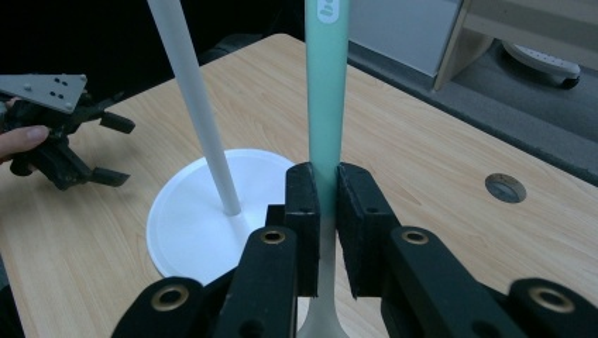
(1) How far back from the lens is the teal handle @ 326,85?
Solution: About 8.6 centimeters
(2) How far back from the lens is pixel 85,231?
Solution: About 36.9 centimeters
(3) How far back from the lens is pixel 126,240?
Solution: About 36.0 centimeters
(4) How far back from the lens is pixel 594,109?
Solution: About 138.0 centimeters
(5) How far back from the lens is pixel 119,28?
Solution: About 132.1 centimeters
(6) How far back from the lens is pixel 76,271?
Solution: About 33.6 centimeters
